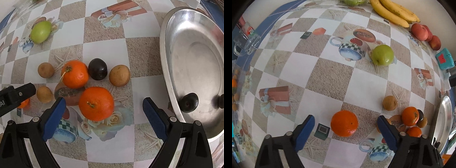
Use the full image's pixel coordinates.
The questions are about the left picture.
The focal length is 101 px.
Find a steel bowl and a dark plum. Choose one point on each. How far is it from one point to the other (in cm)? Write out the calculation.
Steel bowl: at (168, 49), depth ≈ 11.5 cm
Dark plum: at (97, 69), depth ≈ 11.7 cm
Difference across the image ≈ 9.9 cm
Depth difference = 11.7 - 11.5 = 0.2 cm
Total distance = sqrt(difference across the image^2 + depth difference^2) = sqrt(9.9^2 + 0.2^2) = 9.9 cm
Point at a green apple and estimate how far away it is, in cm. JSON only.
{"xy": [40, 32], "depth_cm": 14.9}
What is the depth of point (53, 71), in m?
0.14
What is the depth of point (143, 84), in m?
0.12
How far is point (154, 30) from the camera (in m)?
0.14
